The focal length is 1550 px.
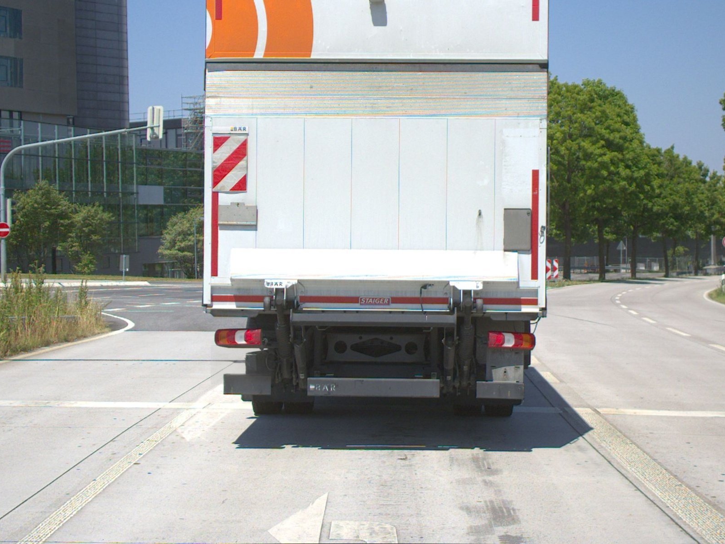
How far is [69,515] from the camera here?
8.88 meters

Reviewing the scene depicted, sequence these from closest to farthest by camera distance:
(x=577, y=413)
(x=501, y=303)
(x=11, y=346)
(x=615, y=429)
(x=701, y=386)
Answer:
1. (x=501, y=303)
2. (x=615, y=429)
3. (x=577, y=413)
4. (x=701, y=386)
5. (x=11, y=346)

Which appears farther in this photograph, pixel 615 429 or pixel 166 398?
pixel 166 398

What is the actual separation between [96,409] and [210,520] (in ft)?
20.6

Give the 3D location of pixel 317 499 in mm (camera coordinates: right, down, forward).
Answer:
(-278, 1395, 9600)

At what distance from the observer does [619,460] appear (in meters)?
11.5

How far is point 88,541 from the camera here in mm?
8185

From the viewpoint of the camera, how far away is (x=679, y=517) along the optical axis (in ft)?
29.8

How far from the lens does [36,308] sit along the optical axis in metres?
25.4

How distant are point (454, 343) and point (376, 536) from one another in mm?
5246

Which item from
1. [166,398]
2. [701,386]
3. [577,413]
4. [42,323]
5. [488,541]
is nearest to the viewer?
[488,541]

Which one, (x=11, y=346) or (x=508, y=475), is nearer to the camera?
(x=508, y=475)

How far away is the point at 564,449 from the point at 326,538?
13.7 ft

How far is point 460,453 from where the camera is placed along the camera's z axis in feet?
38.6

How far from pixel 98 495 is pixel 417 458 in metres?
2.83

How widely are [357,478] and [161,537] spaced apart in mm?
2492

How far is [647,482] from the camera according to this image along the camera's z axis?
10.4 m

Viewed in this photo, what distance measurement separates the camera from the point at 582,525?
8.79 metres

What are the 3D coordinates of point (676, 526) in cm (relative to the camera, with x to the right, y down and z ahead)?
(176, 142, 874)

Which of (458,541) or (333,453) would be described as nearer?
(458,541)

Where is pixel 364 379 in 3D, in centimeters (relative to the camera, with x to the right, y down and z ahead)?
(1, 81, 1174)

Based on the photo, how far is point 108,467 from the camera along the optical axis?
35.7ft

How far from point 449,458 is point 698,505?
245 centimetres
